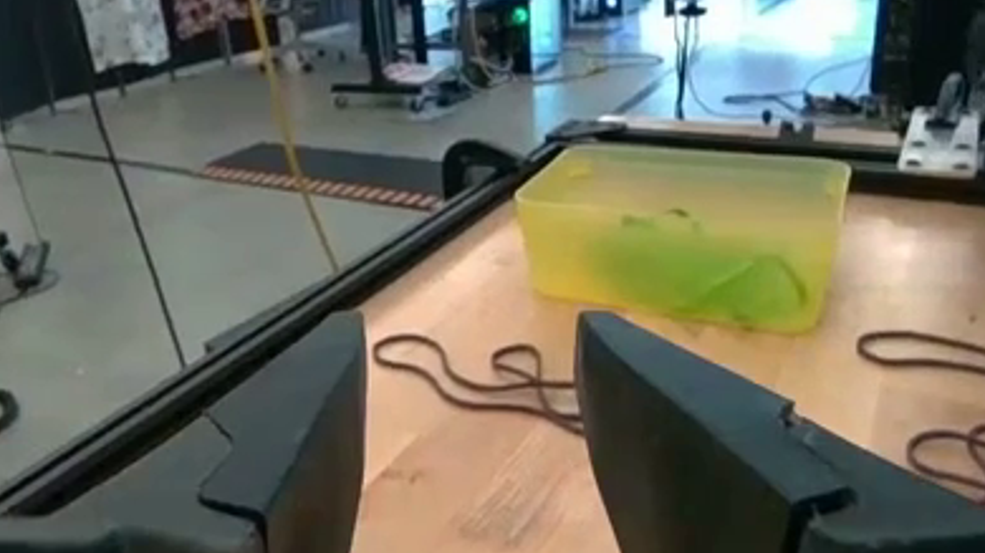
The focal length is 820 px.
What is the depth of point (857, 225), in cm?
58.0
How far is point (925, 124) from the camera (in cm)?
69.8
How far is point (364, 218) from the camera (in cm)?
295.0
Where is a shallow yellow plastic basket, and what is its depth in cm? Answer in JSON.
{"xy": [675, 233], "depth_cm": 46.5}
